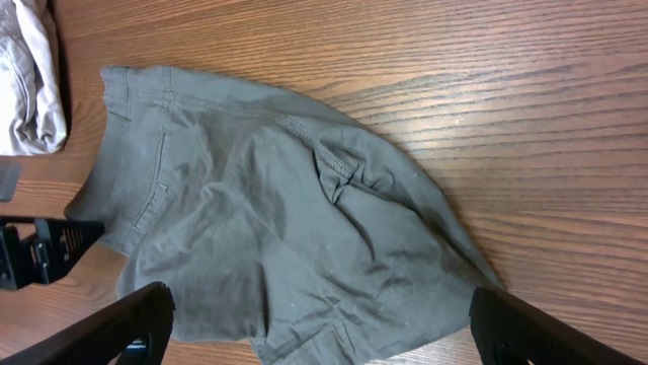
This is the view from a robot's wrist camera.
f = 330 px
Prompt: how far ahead along the gripper direction is the whole shorts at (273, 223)
Use a full sentence.
Response: The approach depth from the fingertips to the whole shorts is about 0.226 meters.

Prompt: How far laterally do the gripper fingers have to travel to be aligned with the whole shorts? Use a full sentence.
Response: The lateral move that lines the hand up with the whole shorts is 0.051 meters to the left.

